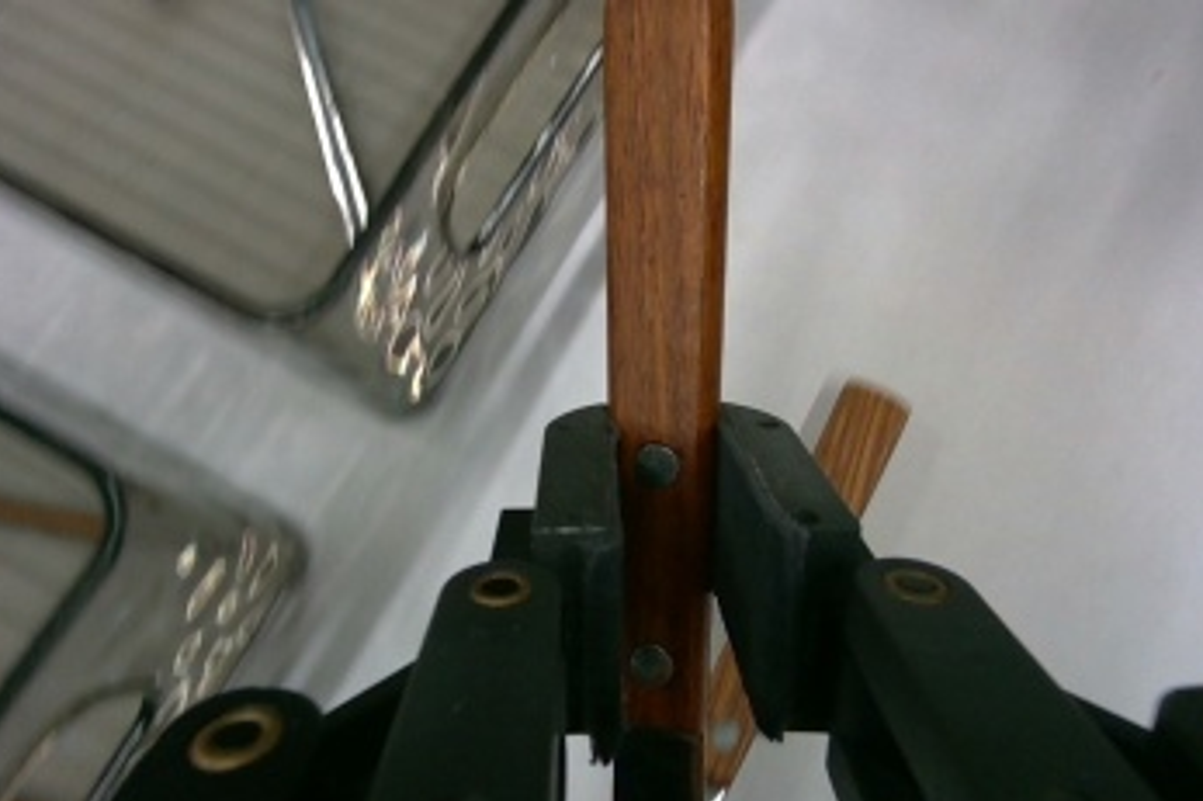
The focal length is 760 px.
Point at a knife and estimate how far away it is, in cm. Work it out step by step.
Position in the image: (663, 261)
Endpoints: (615, 416), (715, 416)
Size in pixels = 715 - 615 = 100 px
Physical size ≈ 1.1 cm
Depth = focal length × physical size / size in pixels = 760 × 1.1 / 100 = 8.4 cm
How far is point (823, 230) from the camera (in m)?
0.200
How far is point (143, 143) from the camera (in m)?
0.202
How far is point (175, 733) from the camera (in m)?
0.056
